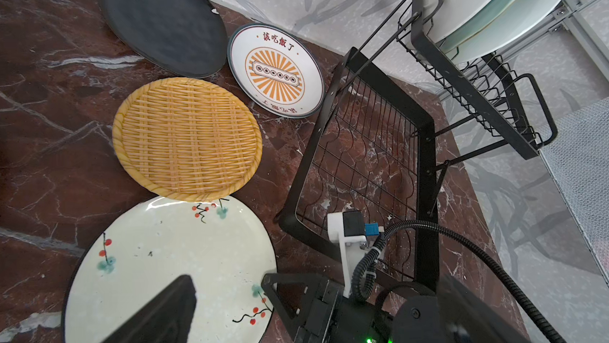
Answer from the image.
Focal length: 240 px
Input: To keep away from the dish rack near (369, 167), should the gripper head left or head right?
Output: left
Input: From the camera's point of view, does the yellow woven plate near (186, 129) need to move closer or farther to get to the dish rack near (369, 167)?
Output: farther
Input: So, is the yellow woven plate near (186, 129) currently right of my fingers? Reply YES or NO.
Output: NO
